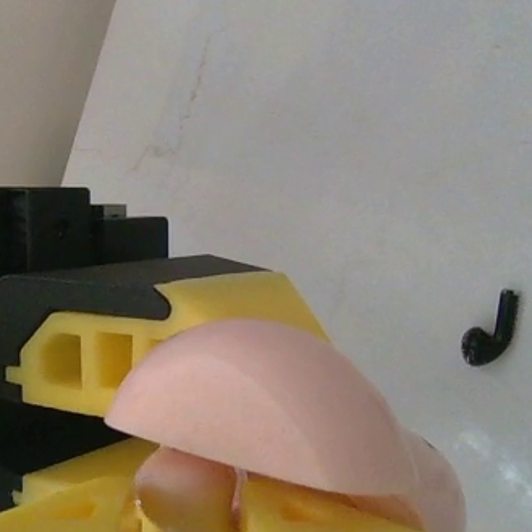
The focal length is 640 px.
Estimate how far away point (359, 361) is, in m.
0.30
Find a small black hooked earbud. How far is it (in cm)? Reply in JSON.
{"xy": [482, 346], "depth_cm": 24.4}
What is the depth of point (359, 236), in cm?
31.2
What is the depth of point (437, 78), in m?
0.28
